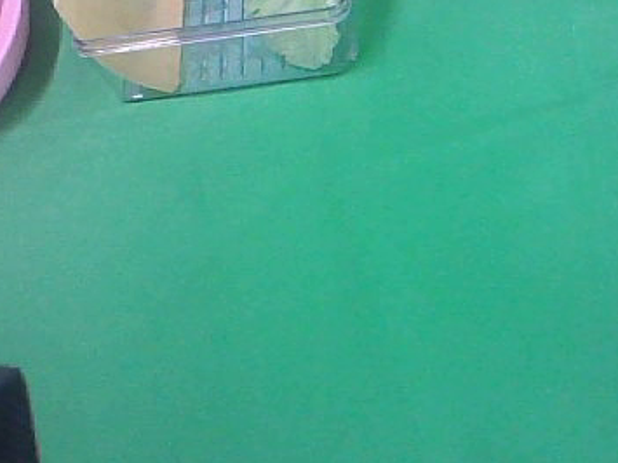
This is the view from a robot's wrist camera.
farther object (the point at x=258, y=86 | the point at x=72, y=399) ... The point at x=258, y=86.
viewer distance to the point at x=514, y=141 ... 0.394 m.
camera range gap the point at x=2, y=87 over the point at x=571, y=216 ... 0.078 m.
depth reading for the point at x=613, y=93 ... 0.398 m.
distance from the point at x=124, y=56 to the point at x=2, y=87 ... 0.078 m.
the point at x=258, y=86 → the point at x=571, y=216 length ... 0.168 m.
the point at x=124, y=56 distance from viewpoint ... 0.410 m.
